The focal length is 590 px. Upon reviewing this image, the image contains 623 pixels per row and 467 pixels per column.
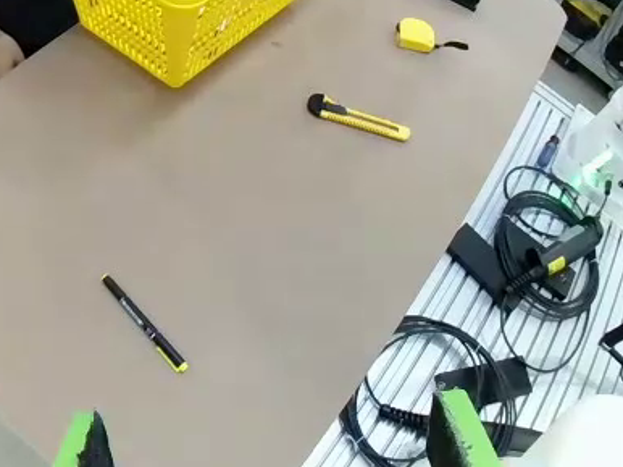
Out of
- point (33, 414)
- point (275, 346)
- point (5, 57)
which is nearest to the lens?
point (33, 414)

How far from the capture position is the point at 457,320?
853 millimetres

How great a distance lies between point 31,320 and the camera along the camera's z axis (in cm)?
56.0

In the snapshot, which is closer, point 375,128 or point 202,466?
point 202,466

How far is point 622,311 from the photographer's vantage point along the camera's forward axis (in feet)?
3.085

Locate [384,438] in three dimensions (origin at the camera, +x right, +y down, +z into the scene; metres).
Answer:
(0.101, 0.268, 0.736)

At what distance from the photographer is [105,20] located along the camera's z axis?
68.2 cm

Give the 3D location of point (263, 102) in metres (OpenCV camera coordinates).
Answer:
(-0.061, -0.174, 0.766)

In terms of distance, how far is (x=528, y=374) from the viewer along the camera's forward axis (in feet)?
2.752

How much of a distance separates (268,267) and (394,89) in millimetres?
351

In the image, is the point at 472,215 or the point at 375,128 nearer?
the point at 375,128

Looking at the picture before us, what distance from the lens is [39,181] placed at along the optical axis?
635mm

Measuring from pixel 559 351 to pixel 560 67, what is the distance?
2048mm

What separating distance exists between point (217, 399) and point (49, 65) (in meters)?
0.496

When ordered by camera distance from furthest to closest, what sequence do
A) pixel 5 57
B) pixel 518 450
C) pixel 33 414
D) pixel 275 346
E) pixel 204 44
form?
pixel 5 57, pixel 518 450, pixel 204 44, pixel 275 346, pixel 33 414

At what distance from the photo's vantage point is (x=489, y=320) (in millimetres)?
865

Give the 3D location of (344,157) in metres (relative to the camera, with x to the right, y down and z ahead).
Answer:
(0.044, -0.098, 0.753)

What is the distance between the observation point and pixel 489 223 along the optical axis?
949mm

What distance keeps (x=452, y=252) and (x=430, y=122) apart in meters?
0.208

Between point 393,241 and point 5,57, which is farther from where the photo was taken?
point 5,57

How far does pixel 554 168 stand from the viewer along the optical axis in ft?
3.425

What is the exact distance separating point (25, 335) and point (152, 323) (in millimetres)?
137

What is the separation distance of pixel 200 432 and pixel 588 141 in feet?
2.878
